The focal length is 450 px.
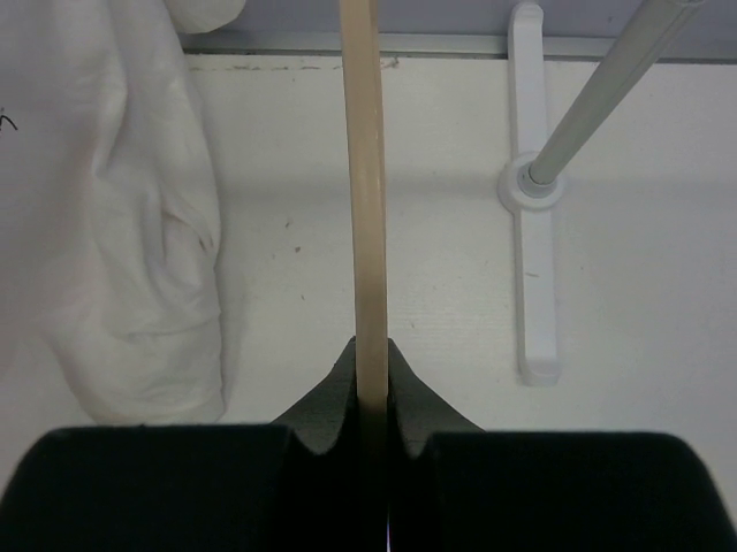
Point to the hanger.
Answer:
(365, 208)

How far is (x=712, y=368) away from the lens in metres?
0.419

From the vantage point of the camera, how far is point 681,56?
47.5 cm

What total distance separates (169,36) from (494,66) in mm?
311

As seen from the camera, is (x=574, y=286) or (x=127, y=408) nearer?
(x=127, y=408)

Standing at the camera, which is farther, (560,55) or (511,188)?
(560,55)

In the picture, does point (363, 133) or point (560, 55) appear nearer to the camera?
point (363, 133)

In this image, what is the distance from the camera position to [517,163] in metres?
0.425

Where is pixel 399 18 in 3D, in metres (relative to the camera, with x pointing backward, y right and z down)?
(-0.467, 0.022, -0.275)

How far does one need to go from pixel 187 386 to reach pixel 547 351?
316 millimetres

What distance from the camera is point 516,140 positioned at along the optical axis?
0.438 metres

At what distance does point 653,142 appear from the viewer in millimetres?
453

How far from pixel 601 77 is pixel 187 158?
0.329 metres

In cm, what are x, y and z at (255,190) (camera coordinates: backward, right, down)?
(-45.1, -12.2, -9.3)

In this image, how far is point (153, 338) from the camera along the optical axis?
357 mm

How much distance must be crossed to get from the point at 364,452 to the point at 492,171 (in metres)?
0.401

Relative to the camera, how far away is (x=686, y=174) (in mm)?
448

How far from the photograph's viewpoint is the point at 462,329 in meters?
0.428
